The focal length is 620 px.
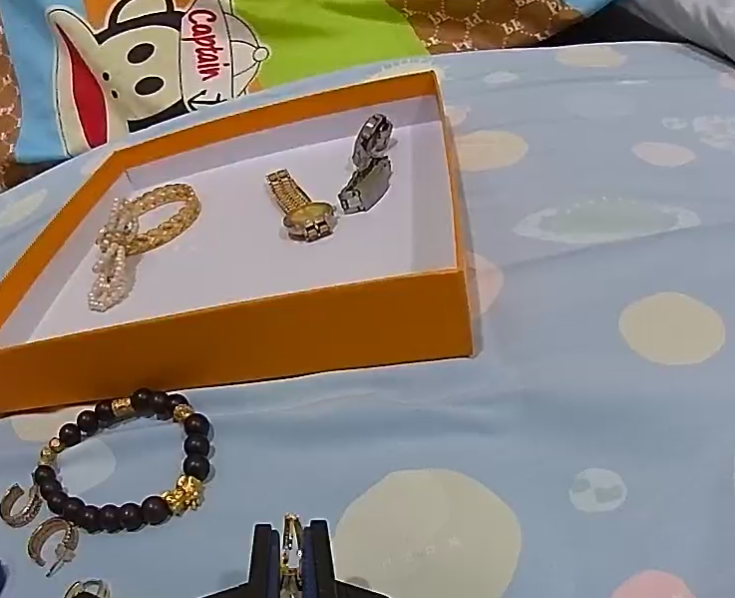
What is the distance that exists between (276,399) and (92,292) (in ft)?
0.455

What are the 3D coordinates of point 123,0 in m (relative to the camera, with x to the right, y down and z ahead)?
(-0.226, -0.303, 0.525)

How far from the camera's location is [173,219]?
30.8 centimetres

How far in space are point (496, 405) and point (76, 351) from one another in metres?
0.140

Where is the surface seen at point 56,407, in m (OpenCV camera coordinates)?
(-0.123, 0.041, 0.220)

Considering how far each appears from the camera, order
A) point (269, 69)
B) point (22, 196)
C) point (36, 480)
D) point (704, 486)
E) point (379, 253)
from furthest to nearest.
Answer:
point (269, 69) → point (22, 196) → point (379, 253) → point (36, 480) → point (704, 486)

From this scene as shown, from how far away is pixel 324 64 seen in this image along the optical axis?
1.756ft

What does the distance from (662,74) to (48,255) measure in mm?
384

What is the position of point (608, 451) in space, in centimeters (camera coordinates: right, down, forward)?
(6.4, 3.7, 14.9)

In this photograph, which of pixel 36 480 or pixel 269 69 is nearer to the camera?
pixel 36 480

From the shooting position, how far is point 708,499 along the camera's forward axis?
12.9 centimetres

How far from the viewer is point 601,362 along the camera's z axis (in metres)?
0.174

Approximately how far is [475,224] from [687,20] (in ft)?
0.963

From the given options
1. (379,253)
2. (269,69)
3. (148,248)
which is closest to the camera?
(379,253)

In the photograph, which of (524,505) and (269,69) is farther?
(269,69)

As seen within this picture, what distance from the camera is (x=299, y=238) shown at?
274 mm

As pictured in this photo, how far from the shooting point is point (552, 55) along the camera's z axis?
41.4cm

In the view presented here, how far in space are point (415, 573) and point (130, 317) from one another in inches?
7.00

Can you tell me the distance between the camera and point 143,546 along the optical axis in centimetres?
15.8

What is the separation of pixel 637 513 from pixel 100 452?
0.169 metres

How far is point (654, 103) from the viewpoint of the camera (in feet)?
1.033

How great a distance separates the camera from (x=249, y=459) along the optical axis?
0.574 ft

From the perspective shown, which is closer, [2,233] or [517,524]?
[517,524]
